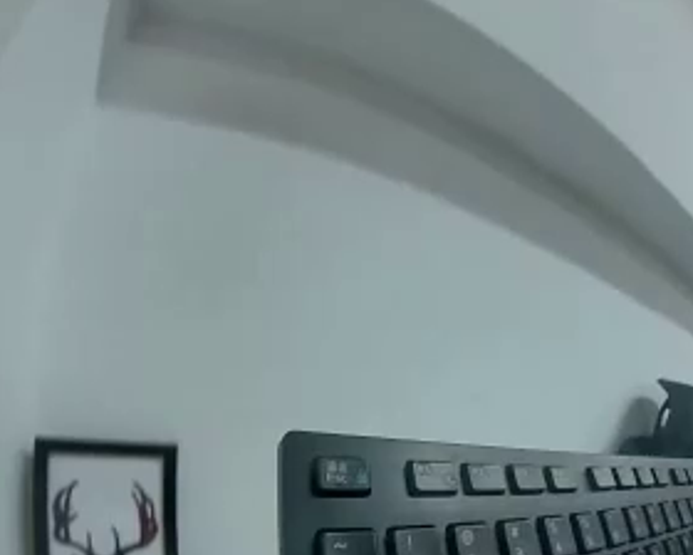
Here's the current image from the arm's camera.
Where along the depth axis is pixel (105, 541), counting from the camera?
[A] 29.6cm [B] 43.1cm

[A]

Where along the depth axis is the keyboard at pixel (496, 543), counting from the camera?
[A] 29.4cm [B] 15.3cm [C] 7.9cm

[C]

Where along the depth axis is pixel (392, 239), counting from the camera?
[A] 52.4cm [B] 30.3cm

[A]

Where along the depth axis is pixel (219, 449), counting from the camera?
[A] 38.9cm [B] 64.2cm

[A]

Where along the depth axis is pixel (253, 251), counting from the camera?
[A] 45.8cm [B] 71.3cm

[A]

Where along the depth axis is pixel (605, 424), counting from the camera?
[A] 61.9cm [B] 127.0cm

[A]

